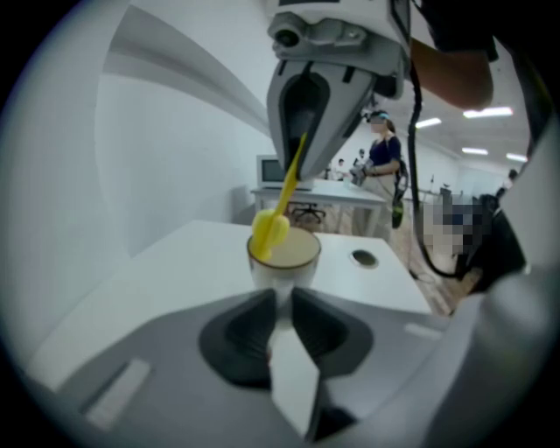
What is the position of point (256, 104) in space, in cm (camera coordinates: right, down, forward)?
(-21.7, -105.2, 91.8)

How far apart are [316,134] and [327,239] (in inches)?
11.23

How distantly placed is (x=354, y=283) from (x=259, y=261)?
0.188 metres

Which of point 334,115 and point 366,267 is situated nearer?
point 334,115

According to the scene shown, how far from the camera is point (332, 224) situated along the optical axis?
2387mm

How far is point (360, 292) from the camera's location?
183 mm

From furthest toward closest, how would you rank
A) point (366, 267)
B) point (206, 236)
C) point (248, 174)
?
point (248, 174) → point (206, 236) → point (366, 267)

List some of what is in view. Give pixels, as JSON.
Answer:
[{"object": "cup", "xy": [297, 255]}]

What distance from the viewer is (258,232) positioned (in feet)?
0.446

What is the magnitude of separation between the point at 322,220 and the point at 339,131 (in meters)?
2.584

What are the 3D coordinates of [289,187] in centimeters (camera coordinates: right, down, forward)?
(0.8, -3.6, 13.0)

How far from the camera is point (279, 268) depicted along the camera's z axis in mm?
116

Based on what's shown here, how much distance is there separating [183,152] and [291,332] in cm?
77.0

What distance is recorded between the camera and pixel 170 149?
0.426 meters

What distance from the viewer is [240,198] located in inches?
45.12

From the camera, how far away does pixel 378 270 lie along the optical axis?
0.225 m

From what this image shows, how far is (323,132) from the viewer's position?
0.284ft

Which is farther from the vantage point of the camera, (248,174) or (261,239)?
(248,174)
